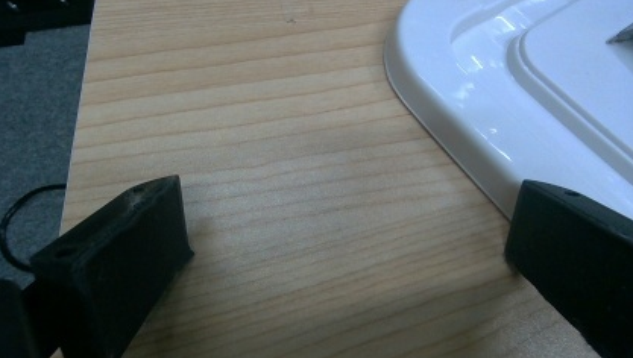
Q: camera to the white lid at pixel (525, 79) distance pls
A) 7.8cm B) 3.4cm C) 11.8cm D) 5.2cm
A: C)
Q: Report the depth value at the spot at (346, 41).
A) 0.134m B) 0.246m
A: A)
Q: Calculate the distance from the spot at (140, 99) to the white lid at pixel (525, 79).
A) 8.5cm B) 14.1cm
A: B)
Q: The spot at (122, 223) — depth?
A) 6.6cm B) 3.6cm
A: A)
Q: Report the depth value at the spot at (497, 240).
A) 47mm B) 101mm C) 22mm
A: B)
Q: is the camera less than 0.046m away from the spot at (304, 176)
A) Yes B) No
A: B)
